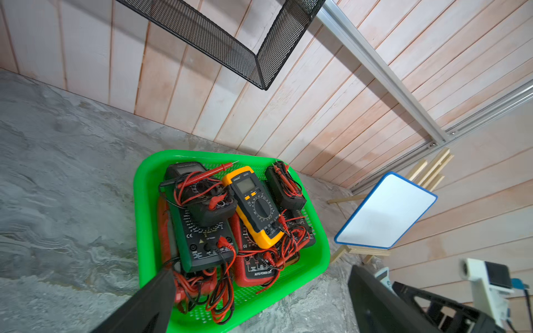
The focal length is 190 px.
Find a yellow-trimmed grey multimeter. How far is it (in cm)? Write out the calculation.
Position in the image: (258, 212)
Edges: (233, 171), (276, 242)
Size in the image = √((276 − 233)² + (242 − 171)²) = 83 px
True size ≈ 13.7 cm
Distance from the camera = focal length × true size ÷ size in the image = 190 × 13.7 ÷ 83 = 31.4 cm
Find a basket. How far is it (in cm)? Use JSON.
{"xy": [195, 322], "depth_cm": 23.9}
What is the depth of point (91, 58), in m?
0.351
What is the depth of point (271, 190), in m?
0.430
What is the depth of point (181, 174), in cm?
27.6
